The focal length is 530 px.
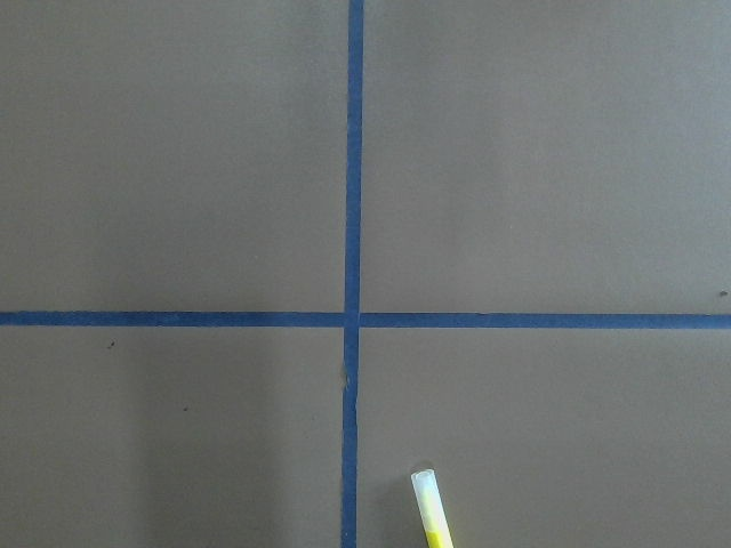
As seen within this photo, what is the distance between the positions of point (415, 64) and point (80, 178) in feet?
0.784

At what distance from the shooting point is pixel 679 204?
0.369 meters

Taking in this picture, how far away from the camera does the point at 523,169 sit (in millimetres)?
365

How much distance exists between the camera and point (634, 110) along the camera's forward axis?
0.369m

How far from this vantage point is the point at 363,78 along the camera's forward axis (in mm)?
362

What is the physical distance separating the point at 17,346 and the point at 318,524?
23.1cm

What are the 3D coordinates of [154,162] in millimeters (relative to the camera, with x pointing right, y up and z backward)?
(-143, 74, -355)

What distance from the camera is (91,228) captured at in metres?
0.352

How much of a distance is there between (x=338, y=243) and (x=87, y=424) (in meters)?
0.204

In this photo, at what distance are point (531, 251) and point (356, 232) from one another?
0.396ft

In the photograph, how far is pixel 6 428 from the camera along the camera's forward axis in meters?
0.345

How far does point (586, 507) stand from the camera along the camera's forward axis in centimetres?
35.8

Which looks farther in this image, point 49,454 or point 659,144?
point 659,144

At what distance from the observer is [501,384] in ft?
1.178

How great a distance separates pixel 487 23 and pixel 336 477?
0.328 metres

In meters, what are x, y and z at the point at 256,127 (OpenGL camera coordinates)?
(-0.075, 0.098, -0.359)

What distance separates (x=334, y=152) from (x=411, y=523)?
25.5cm

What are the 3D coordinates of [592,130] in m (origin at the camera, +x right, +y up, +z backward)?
(0.157, 0.099, -0.368)

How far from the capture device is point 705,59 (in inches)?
14.68

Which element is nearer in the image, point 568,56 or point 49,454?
point 49,454
